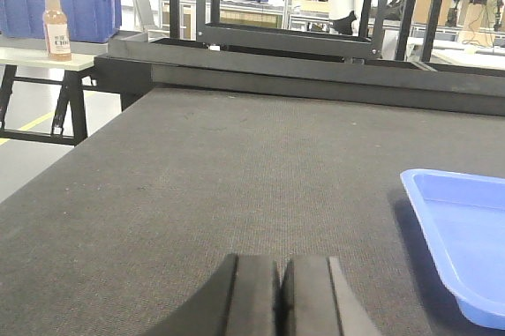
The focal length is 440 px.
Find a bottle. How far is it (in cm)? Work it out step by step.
Position in the image: (56, 29)
Edge pixels: (44, 32), (67, 29)
Size in pixels = √((67 − 44)² + (32 − 29)²) = 23 px
Physical size ≈ 5.6 cm
Distance = focal length × physical size ÷ size in pixels = 440 × 5.6 ÷ 23 = 107.1 cm
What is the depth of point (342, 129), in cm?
75.8
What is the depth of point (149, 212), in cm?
43.3
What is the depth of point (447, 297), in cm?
34.4
